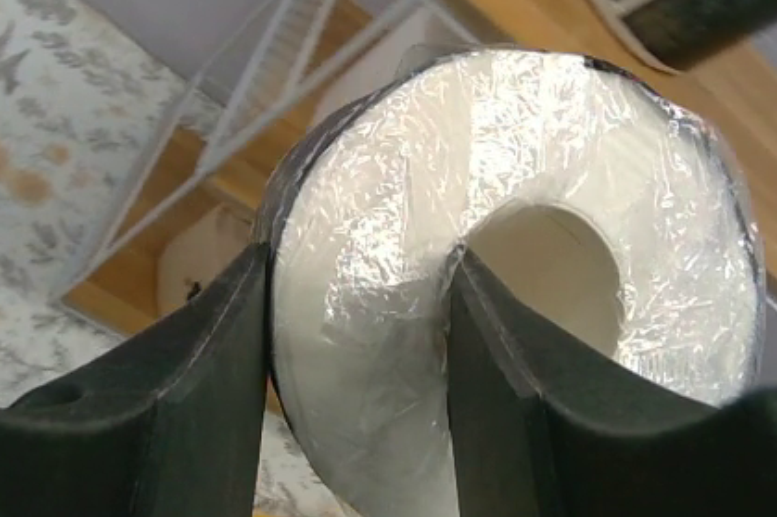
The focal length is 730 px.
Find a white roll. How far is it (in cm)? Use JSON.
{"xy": [594, 193], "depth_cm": 14.1}
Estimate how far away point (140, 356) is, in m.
0.09
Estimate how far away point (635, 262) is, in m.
0.14
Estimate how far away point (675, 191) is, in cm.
14.7
